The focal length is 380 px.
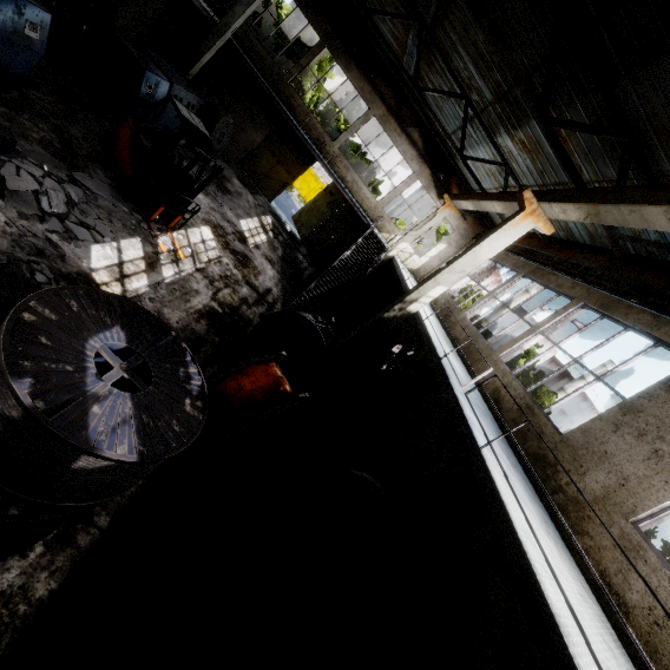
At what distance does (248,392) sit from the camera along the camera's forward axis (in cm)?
589

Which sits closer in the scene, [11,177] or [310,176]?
[11,177]

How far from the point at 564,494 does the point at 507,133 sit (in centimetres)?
1128

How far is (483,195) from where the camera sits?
13560 mm

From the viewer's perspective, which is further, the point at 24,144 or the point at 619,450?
the point at 24,144

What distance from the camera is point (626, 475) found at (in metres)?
5.62

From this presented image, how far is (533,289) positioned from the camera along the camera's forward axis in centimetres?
7198

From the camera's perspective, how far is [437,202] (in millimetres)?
21205

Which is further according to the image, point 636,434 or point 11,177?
point 11,177

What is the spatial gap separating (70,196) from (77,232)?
903 millimetres

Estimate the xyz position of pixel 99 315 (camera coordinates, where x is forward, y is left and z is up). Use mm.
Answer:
(4173, 2525, 219)

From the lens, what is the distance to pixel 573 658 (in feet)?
8.16

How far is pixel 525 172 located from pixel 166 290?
40.1 feet

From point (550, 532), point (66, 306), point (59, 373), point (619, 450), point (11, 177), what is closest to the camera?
point (59, 373)

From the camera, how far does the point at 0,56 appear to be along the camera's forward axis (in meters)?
7.77

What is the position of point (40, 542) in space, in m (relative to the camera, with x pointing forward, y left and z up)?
(4.15, 3.07, -2.16)

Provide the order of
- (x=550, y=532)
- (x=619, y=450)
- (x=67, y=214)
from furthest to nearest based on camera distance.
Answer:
1. (x=67, y=214)
2. (x=619, y=450)
3. (x=550, y=532)

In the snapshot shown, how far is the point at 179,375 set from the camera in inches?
181

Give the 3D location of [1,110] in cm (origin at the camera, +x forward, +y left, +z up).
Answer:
(779, 672, 456)

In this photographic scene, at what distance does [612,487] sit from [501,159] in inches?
475

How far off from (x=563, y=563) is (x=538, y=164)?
37.5ft

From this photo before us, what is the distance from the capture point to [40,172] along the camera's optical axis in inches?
282

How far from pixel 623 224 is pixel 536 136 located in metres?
6.12
